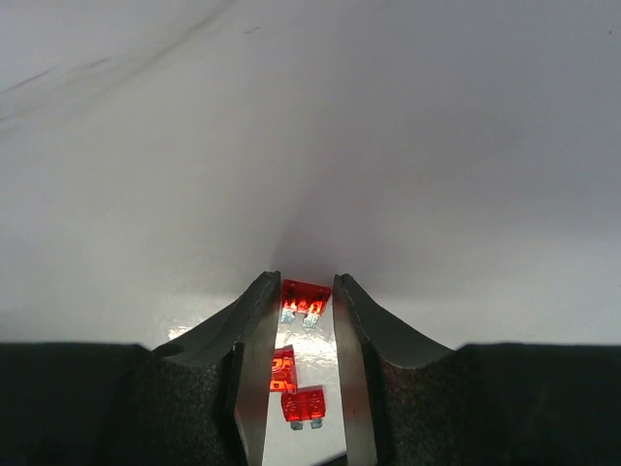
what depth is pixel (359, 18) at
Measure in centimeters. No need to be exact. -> 13 centimetres
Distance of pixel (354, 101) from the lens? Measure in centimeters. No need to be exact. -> 13 centimetres
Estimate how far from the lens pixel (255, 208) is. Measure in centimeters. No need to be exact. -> 14 centimetres
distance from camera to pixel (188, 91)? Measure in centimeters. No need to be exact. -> 13 centimetres
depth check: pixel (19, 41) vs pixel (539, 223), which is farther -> Pixel (539, 223)
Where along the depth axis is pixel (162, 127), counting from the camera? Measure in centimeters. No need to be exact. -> 14 centimetres
